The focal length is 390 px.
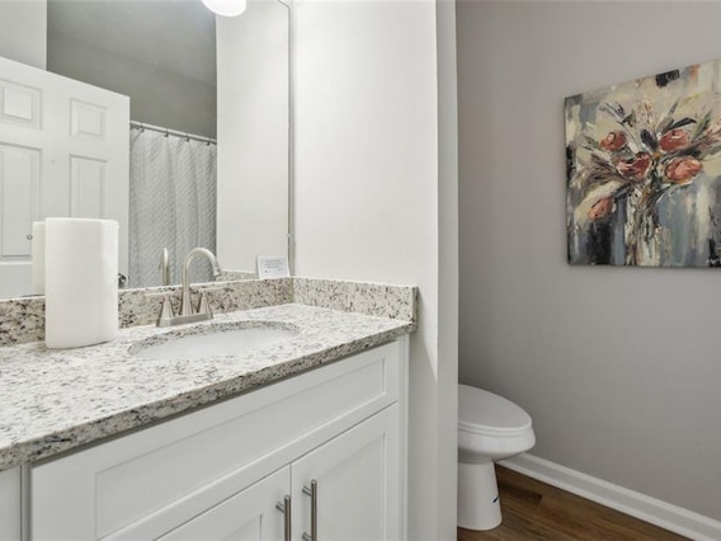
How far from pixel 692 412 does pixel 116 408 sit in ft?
6.06

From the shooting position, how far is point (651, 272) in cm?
151

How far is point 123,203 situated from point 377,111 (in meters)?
0.79

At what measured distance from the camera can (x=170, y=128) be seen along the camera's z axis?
1.20 m

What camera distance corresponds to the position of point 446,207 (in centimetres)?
111

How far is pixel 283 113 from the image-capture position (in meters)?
1.46

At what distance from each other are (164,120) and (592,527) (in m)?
2.11

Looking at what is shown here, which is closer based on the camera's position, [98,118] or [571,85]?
[98,118]

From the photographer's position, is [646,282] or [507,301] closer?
[646,282]

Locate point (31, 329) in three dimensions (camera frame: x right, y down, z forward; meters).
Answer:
(-0.73, 0.13, 0.85)

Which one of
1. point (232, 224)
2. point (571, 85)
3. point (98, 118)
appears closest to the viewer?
point (98, 118)

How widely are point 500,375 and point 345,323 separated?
120cm

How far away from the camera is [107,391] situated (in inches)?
22.9

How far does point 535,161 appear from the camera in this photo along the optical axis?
1.81 metres

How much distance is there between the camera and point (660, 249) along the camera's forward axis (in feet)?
4.82

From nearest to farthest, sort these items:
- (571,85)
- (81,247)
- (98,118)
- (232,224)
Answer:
1. (81,247)
2. (98,118)
3. (232,224)
4. (571,85)

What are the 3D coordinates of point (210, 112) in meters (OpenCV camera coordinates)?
(-0.51, -0.54, 1.32)

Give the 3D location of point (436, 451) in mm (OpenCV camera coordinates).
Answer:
(217, 519, 1108)

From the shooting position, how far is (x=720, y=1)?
4.43ft

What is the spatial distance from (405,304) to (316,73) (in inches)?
35.5

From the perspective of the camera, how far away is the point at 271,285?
1.36 metres

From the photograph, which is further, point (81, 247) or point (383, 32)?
point (383, 32)

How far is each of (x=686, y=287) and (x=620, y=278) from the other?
0.21 metres
